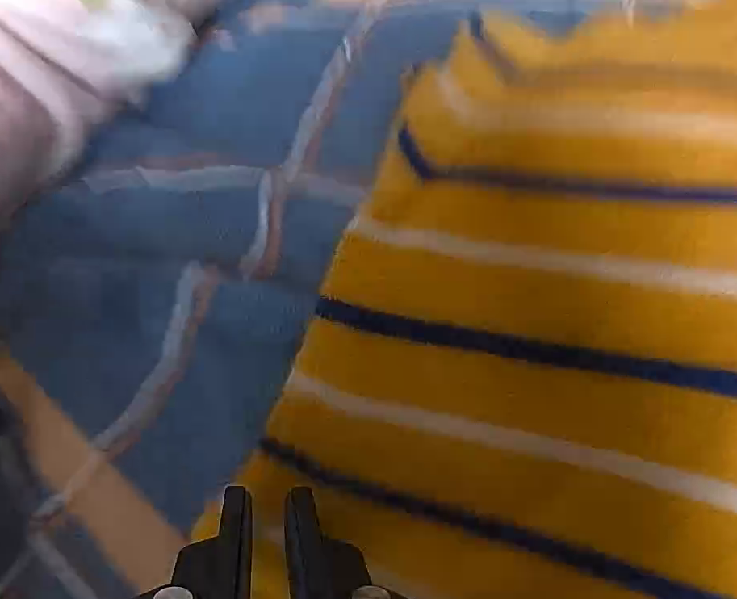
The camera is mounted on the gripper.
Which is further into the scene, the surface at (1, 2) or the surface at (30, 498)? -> surface at (1, 2)
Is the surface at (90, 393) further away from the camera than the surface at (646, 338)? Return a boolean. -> true
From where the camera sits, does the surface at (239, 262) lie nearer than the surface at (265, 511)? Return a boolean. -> false
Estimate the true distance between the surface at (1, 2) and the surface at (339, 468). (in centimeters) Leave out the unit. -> 34.6
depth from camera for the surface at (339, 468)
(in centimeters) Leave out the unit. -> 12.3
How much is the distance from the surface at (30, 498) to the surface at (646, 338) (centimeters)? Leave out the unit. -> 21.8
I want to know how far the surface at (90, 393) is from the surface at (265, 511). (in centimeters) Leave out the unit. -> 10.6
